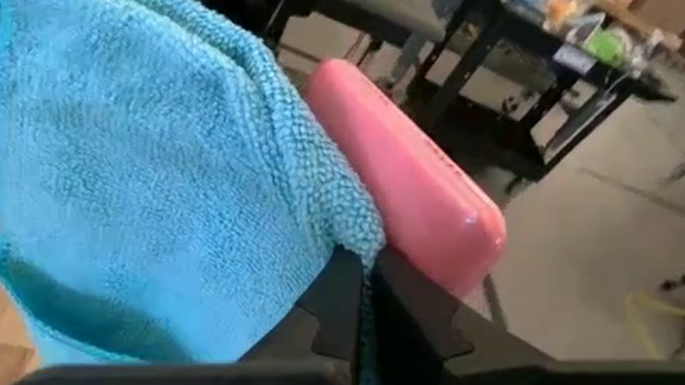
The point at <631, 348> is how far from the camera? Seen from the camera, the point at <631, 348> lies at a depth of 197.3 cm.
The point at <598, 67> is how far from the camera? Seen from the camera, the point at <598, 67> lies at a depth of 179.9 cm.
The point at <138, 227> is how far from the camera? Seen from the camera, the point at <138, 227> lies at a depth of 11.7 cm.
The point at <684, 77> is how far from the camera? Seen from the camera, the point at <684, 77> lies at a depth of 379.0 cm.
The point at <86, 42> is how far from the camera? Seen from the camera, the point at <86, 42> lies at a depth of 10.6 cm.
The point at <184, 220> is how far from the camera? Seen from the camera, the point at <184, 220> lies at a depth of 11.3 cm.
